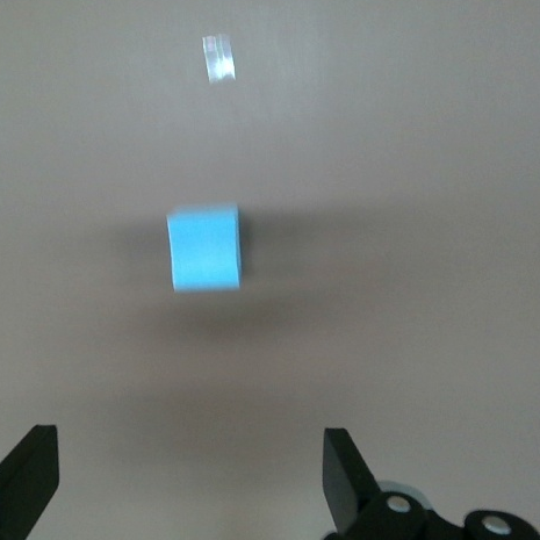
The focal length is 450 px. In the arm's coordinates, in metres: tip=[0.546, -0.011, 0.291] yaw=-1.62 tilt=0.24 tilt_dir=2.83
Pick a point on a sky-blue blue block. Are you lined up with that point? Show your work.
Sky-blue blue block: pixel (202, 232)
Going straight down, the gripper lands at: (225, 253)
Error right in the picture ≈ -0.019 m
Error up in the picture ≈ 0.018 m
Picture right, in the arm's axes = (cos(yaw), sin(yaw)) = (cos(-1.62), sin(-1.62)) = (-0.049, -0.999)
Picture up, in the arm's axes = (-sin(yaw), cos(yaw)) = (0.999, -0.049)
Move = error right × picture right + error up × picture up = -0.019 × (-0.049, -0.999) + 0.018 × (0.999, -0.049) = (0.019, 0.018) m
New position = tip + move = (0.546, -0.011) + (0.019, 0.018) = (0.565, 0.007) m
Distance to move = √(0.019² + 0.018²) = 0.026 m
Lined up (within 0.02 m)? 0.026 ≥ 0.02, so no
